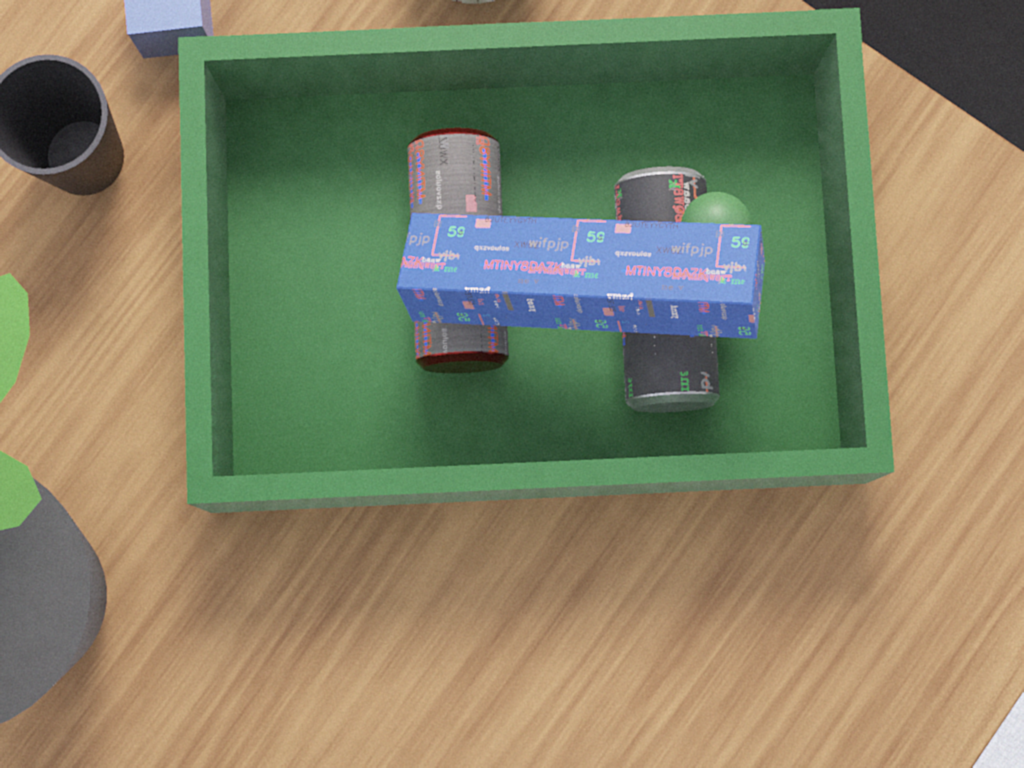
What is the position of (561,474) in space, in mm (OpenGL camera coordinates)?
(27, -49, -925)

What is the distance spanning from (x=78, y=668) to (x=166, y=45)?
0.367 metres

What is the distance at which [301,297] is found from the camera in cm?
101.2

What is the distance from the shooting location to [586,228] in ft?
2.981

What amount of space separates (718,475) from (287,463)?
0.826ft

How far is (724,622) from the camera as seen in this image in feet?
3.241

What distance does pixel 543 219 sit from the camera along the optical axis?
0.916 m

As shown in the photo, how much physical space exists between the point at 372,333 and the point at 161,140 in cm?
17.3

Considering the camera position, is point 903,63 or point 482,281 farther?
point 903,63

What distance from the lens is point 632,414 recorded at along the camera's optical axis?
100.2 cm

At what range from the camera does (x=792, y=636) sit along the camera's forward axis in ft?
3.238

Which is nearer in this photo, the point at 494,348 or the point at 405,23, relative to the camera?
the point at 494,348

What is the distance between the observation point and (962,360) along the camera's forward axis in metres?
1.009

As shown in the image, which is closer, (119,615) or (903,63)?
(119,615)

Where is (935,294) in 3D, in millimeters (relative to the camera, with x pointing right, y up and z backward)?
(250, 53, -1015)

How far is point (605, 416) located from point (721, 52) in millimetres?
219

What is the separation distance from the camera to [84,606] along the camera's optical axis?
0.864 m
